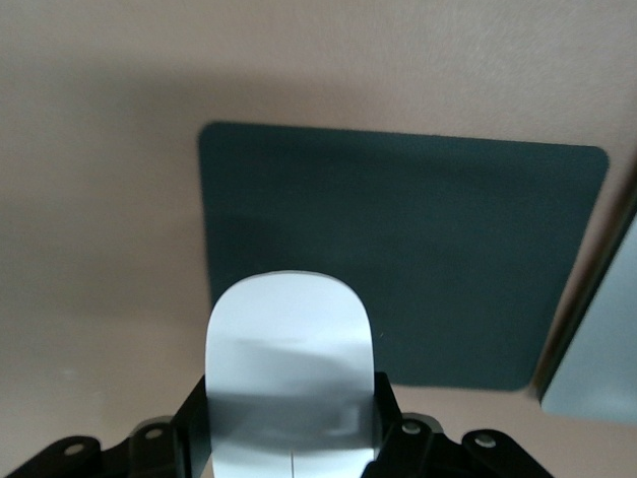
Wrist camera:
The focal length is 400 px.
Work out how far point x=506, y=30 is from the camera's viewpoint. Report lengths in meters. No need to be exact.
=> 0.17
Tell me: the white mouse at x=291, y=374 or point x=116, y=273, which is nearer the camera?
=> white mouse at x=291, y=374
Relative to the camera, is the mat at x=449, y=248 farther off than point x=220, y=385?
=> yes
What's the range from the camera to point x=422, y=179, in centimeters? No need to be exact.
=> 20
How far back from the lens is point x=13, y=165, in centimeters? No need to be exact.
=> 21
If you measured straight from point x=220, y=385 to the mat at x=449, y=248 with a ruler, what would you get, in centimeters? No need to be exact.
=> 14
